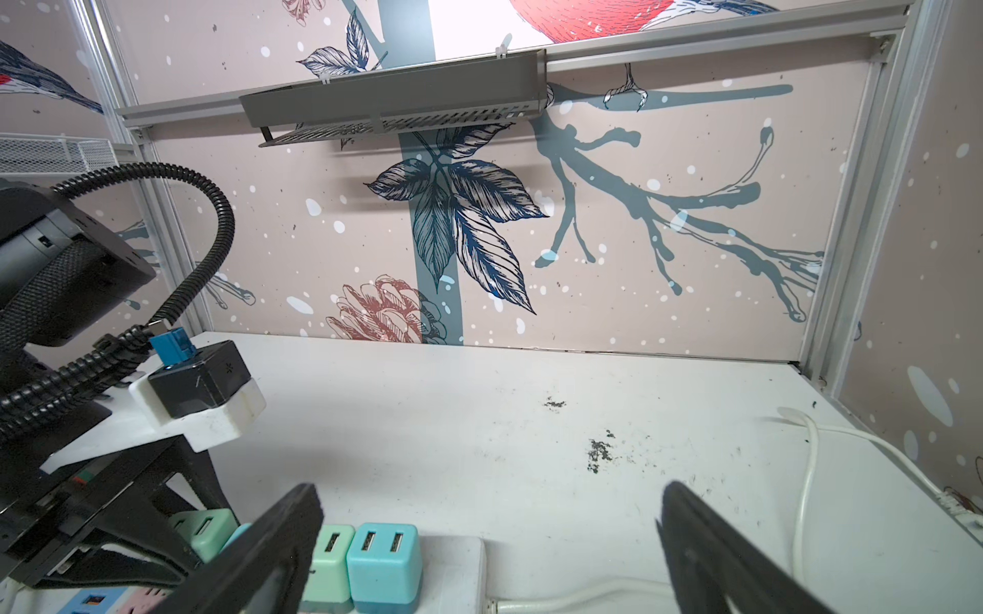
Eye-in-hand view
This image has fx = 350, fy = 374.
How long is a straight line from the fingertips to the blue USB block @ (384, 557)?

About 15.8 centimetres.

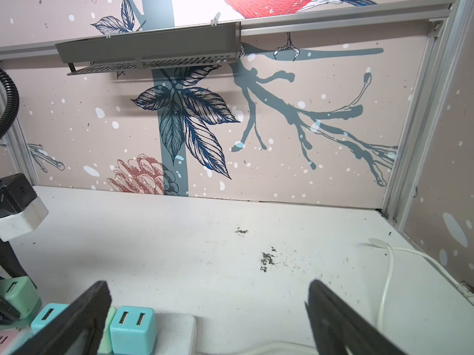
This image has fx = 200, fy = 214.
How long is a straight line from the fingertips to the blue USB block @ (51, 310)?

About 22.8 centimetres.

